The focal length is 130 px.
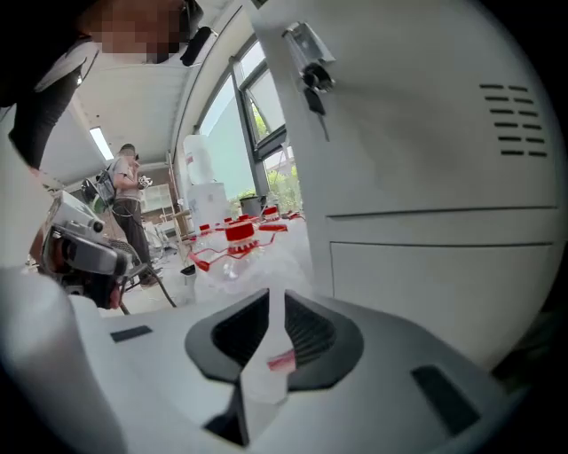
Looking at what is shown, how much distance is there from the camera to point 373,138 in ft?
0.282

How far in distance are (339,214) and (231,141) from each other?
1.930 metres

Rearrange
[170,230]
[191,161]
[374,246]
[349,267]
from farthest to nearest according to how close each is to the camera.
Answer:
[170,230], [191,161], [349,267], [374,246]

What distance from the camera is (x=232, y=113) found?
1386 mm

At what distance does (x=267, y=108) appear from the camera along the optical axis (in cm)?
106.3

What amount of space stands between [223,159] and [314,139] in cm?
209.4

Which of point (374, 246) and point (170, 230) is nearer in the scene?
point (374, 246)

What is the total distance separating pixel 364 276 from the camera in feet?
0.417

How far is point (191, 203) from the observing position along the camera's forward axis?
1.063m

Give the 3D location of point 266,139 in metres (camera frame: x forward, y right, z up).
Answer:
(1.058, -0.120, 0.766)

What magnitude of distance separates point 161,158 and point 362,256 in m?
5.118

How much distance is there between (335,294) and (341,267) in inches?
1.82

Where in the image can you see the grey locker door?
[425, 134]

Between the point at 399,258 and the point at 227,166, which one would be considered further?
the point at 227,166

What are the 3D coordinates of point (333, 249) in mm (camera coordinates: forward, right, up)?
(148, 61, -27)

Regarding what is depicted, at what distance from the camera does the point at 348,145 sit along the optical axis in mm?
102

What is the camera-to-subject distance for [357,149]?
9.8cm

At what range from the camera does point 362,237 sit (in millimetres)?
120
